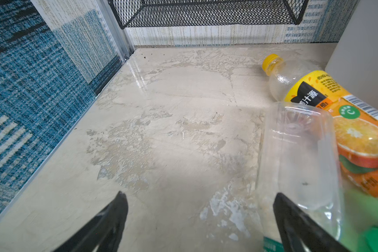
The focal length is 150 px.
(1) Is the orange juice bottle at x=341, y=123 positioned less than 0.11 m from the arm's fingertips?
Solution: Nope
